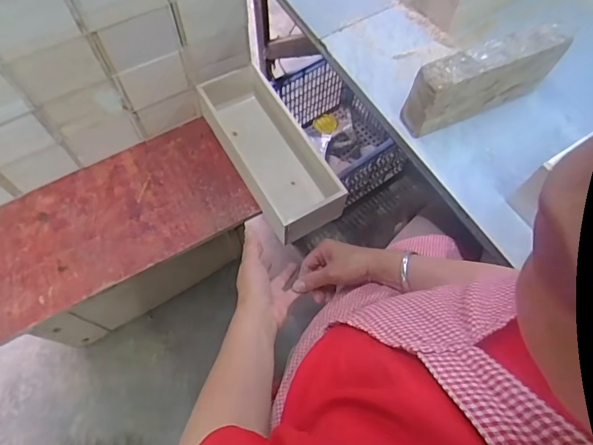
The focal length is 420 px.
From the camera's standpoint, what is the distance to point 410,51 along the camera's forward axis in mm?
657

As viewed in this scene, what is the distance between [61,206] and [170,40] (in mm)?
367

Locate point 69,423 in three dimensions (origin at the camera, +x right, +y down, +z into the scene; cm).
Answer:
(-55.5, 49.1, 103.7)

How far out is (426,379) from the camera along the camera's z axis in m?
0.20

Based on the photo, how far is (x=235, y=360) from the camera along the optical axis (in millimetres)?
437

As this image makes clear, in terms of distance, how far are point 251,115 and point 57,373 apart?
0.85m

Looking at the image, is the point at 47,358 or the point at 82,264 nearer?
the point at 82,264

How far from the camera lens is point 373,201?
4.301 ft

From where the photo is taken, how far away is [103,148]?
0.81 metres

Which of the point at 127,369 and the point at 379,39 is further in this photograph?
the point at 127,369

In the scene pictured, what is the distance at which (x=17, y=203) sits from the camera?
79.2cm

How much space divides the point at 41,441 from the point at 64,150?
73.6cm

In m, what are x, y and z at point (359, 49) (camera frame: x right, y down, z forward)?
(0.097, -0.269, 0.657)

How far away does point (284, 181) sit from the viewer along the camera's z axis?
0.82 m

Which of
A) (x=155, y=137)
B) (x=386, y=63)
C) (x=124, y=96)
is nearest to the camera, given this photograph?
(x=386, y=63)

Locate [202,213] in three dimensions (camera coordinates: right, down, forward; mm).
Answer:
(-178, -16, 800)

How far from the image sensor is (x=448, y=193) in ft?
1.85

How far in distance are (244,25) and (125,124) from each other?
286 millimetres

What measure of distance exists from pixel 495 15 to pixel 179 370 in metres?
1.07

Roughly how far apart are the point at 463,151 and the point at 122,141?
62.2cm

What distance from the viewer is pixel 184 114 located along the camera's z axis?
85.7cm

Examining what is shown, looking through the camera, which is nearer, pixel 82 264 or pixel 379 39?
pixel 379 39

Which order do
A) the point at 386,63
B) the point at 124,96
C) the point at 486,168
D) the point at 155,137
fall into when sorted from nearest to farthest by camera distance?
the point at 486,168 → the point at 386,63 → the point at 124,96 → the point at 155,137
